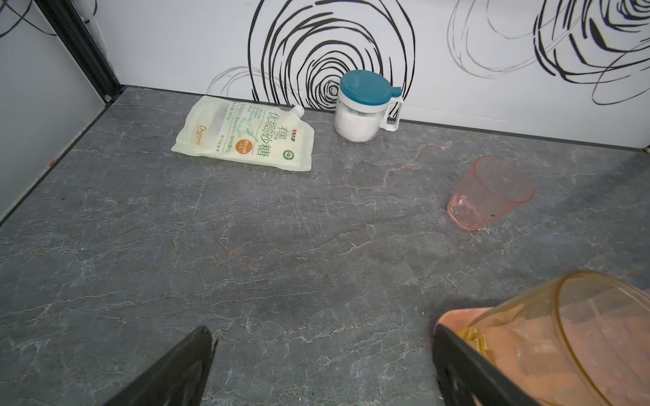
How long do you think the white pouch is?
A) 20.4 centimeters B) 10.6 centimeters
A

I want to know how far the white pouch near (249, 133) is from the teal lid near (364, 86).
A) 53.6 centimeters B) 19.4 centimeters C) 32.3 centimeters
B

what is distance of the white pouch to the camera
A) 36.5 centimeters B) 148.5 centimeters C) 73.6 centimeters D) 18.1 centimeters
A

What's the distance from my viewpoint to the teal lid?
A) 35.4 centimeters B) 20.9 centimeters
A

